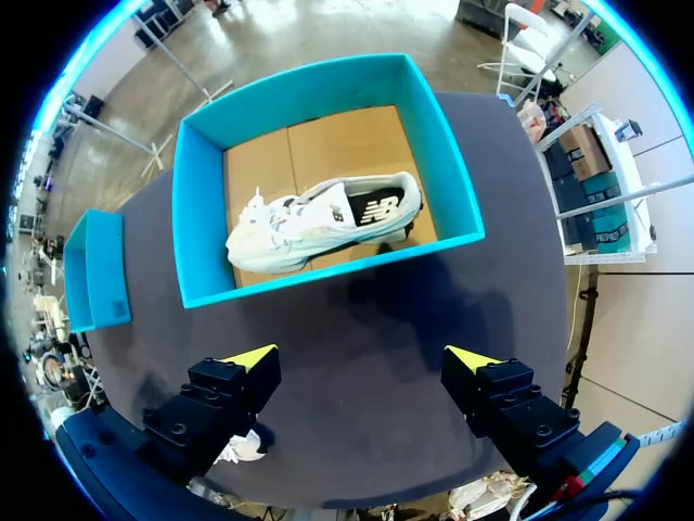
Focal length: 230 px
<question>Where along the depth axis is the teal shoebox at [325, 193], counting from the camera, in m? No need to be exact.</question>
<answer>It's roughly 0.26 metres from the lens.</answer>
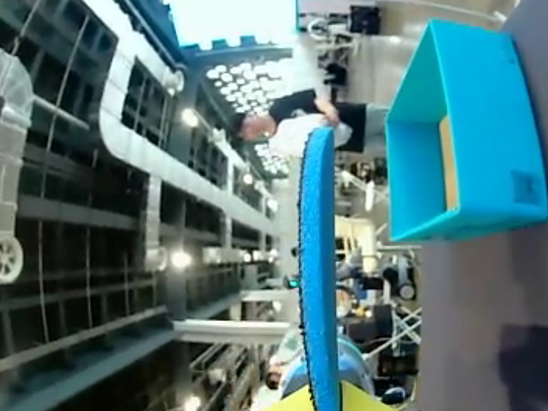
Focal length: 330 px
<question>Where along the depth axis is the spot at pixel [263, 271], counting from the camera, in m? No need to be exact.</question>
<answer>It's roughly 7.02 metres from the lens.</answer>
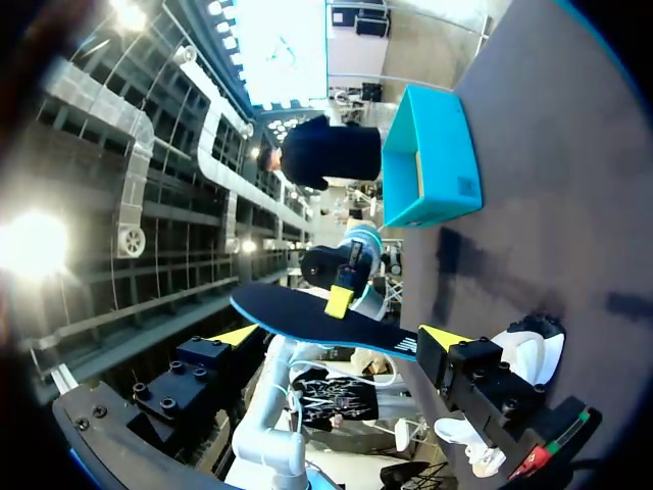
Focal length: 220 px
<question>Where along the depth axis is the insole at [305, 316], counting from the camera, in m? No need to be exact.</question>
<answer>It's roughly 0.22 metres from the lens.</answer>
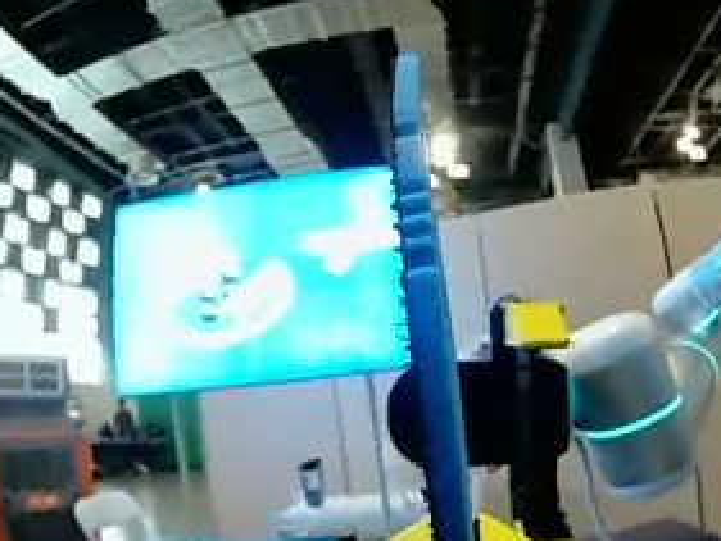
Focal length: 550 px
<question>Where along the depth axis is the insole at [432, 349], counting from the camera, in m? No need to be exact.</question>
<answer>It's roughly 0.09 metres from the lens.</answer>
